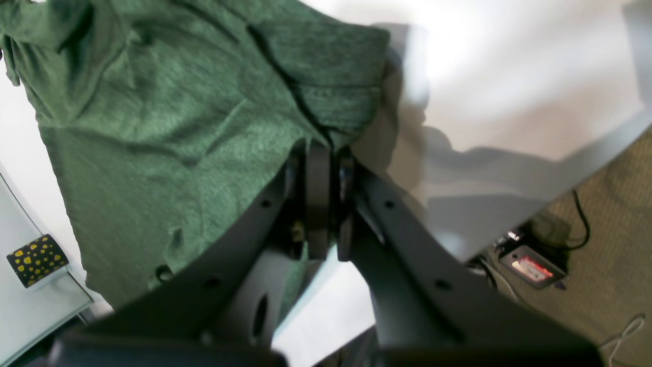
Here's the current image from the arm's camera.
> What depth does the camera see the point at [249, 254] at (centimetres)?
~6.5 centimetres
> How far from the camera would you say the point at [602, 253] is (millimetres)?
~700 millimetres
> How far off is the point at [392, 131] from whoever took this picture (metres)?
~0.120 metres
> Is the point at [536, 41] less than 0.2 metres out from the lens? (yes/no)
yes
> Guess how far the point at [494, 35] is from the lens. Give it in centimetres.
~8.8 centimetres
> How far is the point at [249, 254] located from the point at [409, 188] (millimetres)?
~84 millimetres
